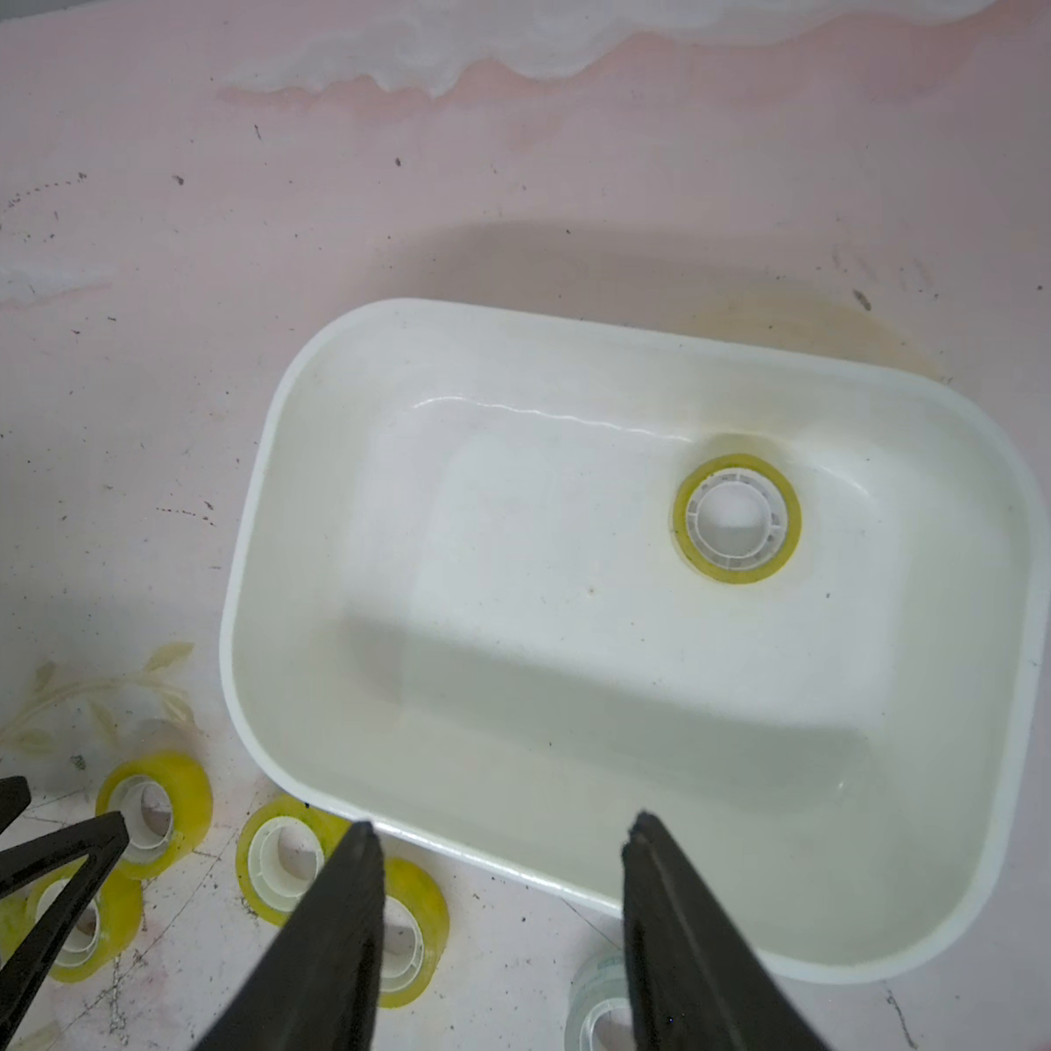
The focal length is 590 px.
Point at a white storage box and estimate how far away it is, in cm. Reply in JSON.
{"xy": [247, 591], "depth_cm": 22.6}
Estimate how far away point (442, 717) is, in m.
0.26
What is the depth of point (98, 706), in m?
0.29
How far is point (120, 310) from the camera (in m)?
0.31
